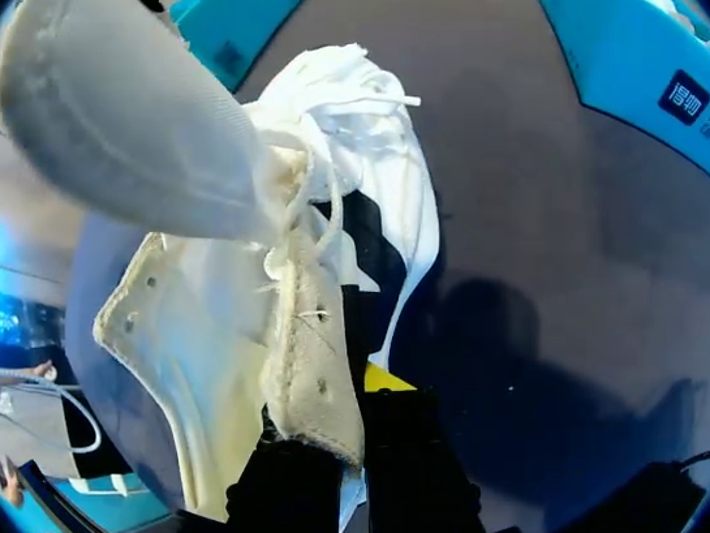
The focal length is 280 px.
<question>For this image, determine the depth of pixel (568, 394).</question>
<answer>Approximately 13.2cm.</answer>
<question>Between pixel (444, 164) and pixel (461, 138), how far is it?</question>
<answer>Approximately 2.9cm.</answer>
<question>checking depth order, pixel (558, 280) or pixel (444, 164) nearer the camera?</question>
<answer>Pixel (558, 280).</answer>
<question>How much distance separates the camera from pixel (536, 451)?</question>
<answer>Approximately 13.0cm.</answer>
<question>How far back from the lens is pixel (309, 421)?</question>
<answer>Approximately 6.2cm.</answer>
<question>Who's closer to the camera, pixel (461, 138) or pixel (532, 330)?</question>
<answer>Pixel (532, 330).</answer>
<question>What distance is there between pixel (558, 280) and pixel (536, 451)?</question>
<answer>Approximately 12.4cm.</answer>
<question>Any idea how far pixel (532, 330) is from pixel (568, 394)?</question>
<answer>Approximately 5.9cm.</answer>
